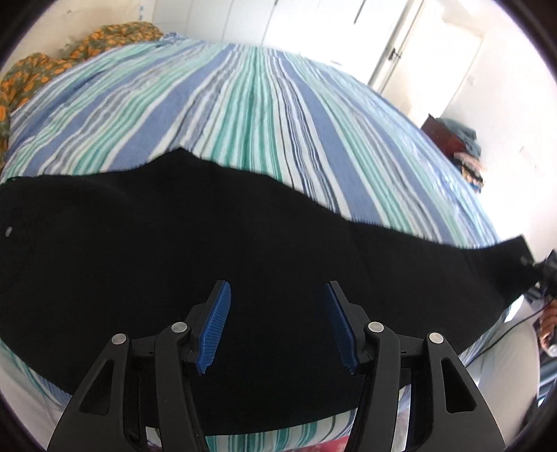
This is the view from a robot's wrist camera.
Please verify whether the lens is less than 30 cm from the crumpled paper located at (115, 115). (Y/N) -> not in view
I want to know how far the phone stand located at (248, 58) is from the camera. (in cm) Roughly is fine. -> not in view
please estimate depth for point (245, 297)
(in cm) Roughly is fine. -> 14
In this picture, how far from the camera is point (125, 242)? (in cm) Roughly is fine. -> 13
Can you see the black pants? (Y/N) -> Y
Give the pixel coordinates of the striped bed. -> (243, 104)
